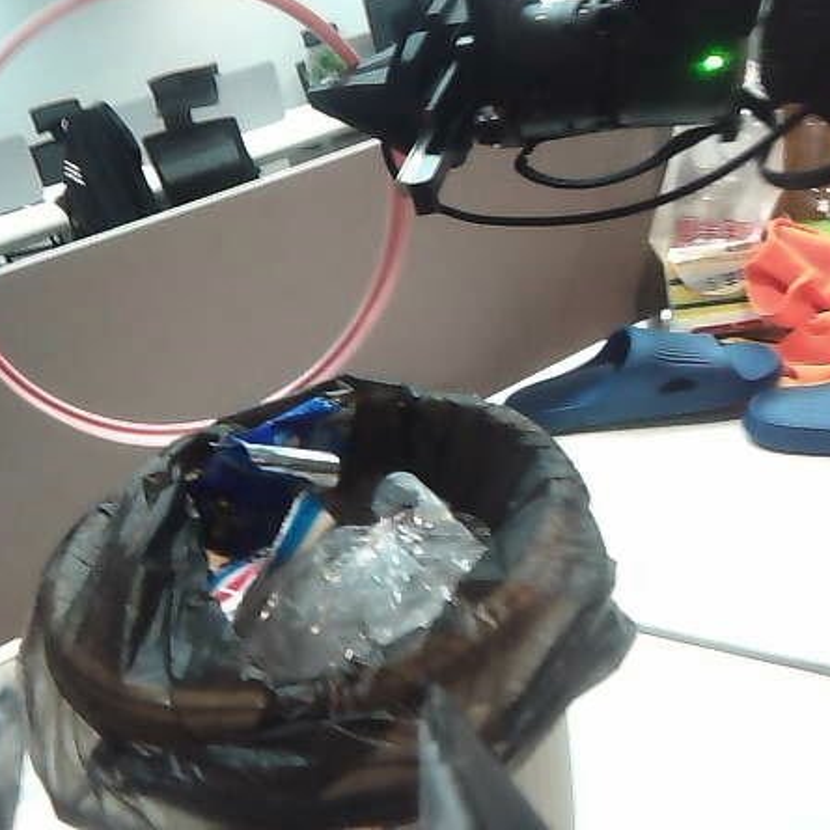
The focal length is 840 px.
- tool tip to the black garbage bag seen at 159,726 (cm): 22
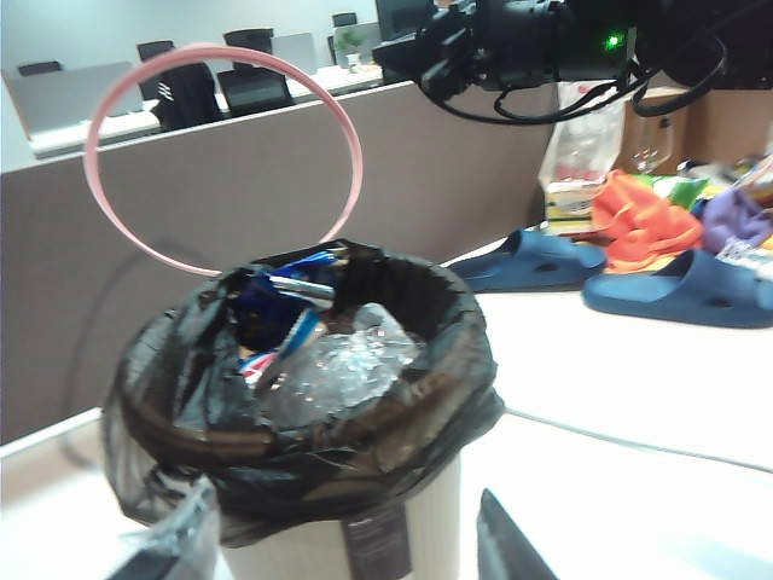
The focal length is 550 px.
- tool tip to the black garbage bag seen at 350,464 (cm): 18
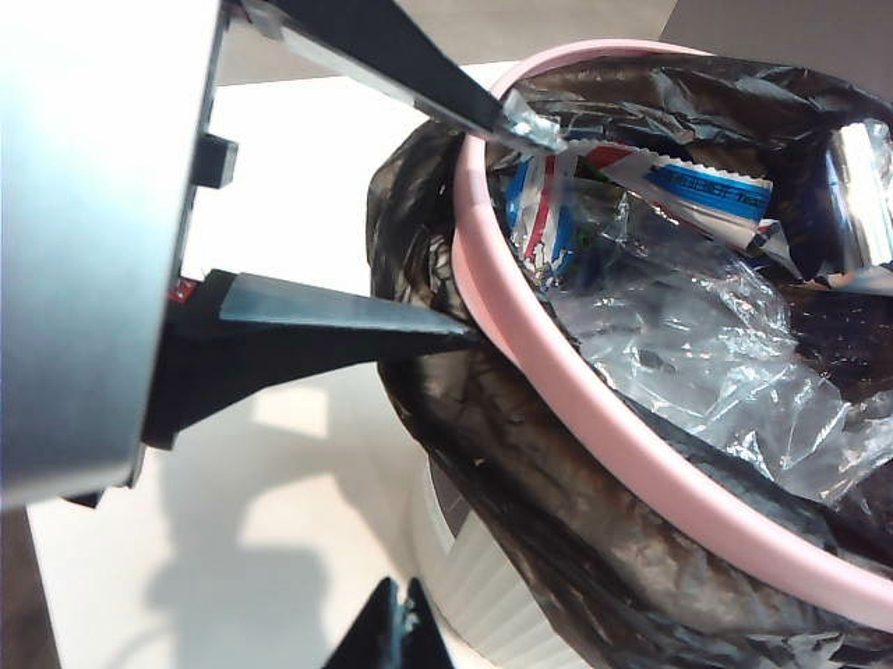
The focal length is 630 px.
- tool tip to the black garbage bag seen at 621,584 (cm): 8
